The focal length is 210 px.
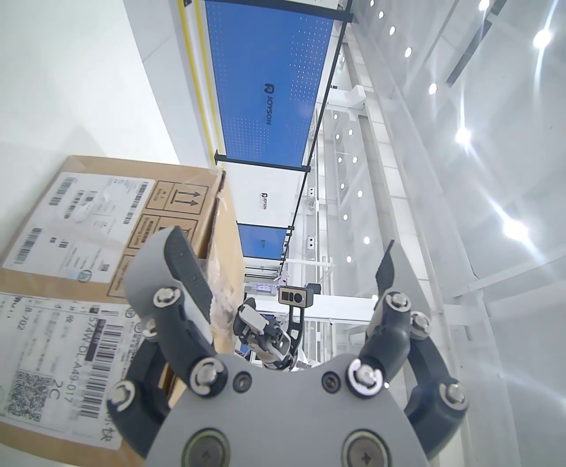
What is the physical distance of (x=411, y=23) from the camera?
599.6 cm

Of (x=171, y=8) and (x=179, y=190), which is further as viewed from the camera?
(x=171, y=8)

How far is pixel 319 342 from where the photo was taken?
6.92 metres

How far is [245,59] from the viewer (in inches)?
66.27

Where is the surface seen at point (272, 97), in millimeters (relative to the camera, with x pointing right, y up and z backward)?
(-147, 1280, -1943)

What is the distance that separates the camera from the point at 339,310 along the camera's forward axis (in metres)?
5.22

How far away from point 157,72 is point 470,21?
6978 millimetres

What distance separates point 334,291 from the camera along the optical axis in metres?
7.08

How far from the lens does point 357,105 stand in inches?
292.62

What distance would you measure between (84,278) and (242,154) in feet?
8.60

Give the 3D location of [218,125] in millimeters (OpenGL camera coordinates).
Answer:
(-734, 1142, -2197)

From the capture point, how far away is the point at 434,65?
542.3cm

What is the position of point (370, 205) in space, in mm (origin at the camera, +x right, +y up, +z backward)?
(2584, 889, -6603)

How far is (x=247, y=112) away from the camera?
206.8 cm

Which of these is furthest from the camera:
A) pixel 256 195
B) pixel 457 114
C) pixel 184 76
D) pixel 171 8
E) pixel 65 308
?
pixel 457 114

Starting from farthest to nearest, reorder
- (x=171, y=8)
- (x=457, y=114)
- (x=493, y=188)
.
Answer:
(x=457, y=114), (x=493, y=188), (x=171, y=8)

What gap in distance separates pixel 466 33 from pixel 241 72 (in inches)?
246.67

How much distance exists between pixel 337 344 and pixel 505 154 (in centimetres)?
640.5

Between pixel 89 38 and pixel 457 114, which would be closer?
pixel 89 38

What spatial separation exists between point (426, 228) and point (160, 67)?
613.1 centimetres

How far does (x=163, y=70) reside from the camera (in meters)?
1.28

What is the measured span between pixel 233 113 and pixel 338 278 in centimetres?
610.1
